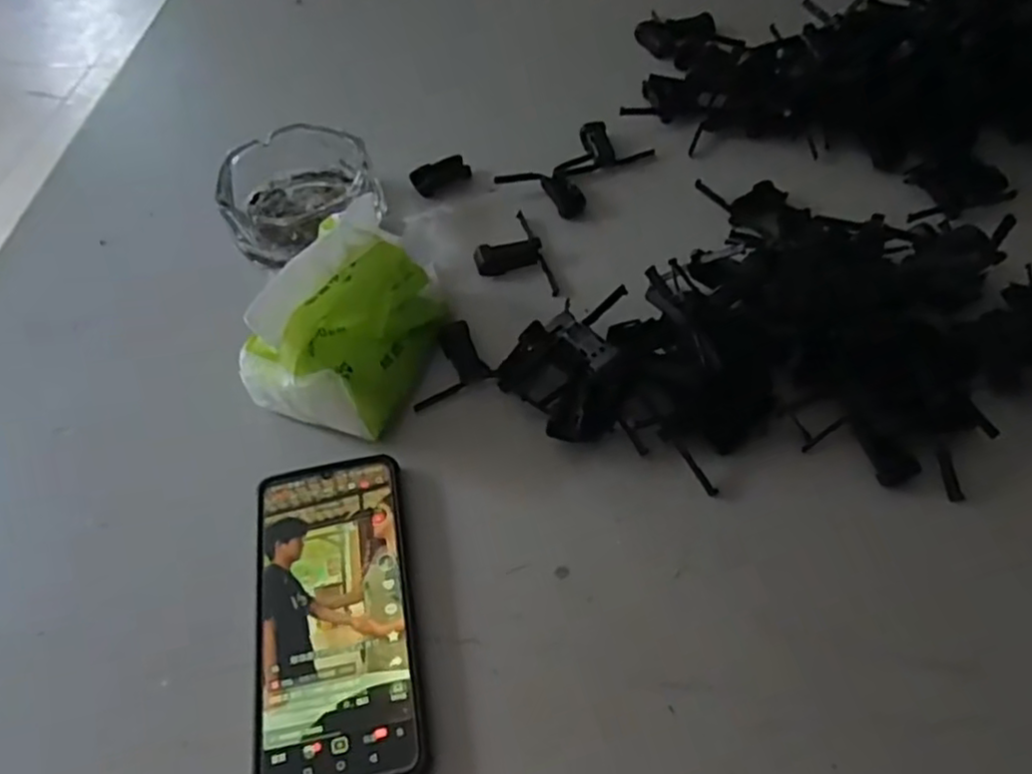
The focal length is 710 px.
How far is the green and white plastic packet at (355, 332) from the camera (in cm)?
42.5
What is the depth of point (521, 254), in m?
0.50
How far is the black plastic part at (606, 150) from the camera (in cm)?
57.7
